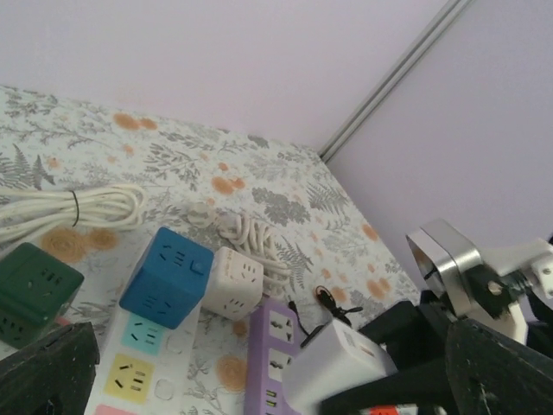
1. What's the lateral misalignment of the green cube located at [24, 291] relative to the jaws? [cm] Round it.
Left by 18cm
2. Estimate how far the blue cube located at [167, 284] sits to the left or right of the gripper tips. [cm] Round it.
Left by 8cm
3. lateral delta fingertips to the white charger located at [233, 296]
[cm] Round it.
Left by 4cm
